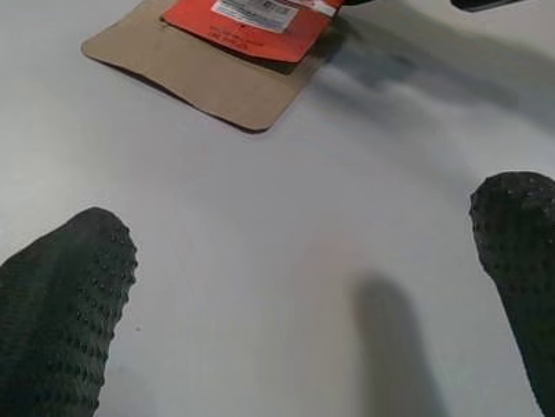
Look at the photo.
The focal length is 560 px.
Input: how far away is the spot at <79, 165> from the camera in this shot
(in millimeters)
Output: About 152 mm
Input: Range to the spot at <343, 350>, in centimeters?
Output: About 13.2 cm
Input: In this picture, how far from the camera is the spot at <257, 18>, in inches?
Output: About 8.1 in
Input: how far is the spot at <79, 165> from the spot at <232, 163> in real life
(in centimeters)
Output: About 4.4 cm
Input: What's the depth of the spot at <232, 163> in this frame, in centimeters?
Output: About 16.7 cm
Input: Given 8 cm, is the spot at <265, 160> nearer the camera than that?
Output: Nope
